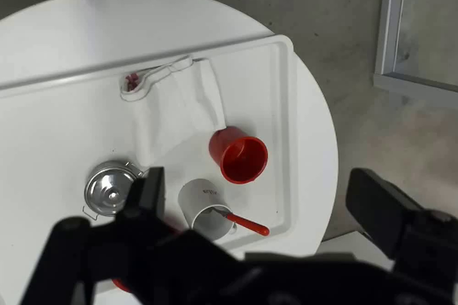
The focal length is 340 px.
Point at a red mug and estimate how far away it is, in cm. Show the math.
Location: (242, 154)
Edge pixels: (209, 142), (263, 169)
Apparent size = sqrt((263 - 209)^2 + (169 - 142)^2) = 60 px
True size ≈ 11.3 cm
Distance = focal length * true size / apparent size = 340 * 11.3 / 60 = 64.0 cm
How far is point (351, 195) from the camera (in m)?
0.16
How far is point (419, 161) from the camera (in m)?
2.03
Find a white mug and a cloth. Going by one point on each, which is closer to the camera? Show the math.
White mug: pixel (200, 197), depth ≈ 62.4 cm
Cloth: pixel (173, 100), depth ≈ 56.7 cm
Depths: 56.7 < 62.4
Closer to the camera: cloth
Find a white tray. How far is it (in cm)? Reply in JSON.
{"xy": [3, 148], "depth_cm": 55.1}
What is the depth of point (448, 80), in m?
1.76
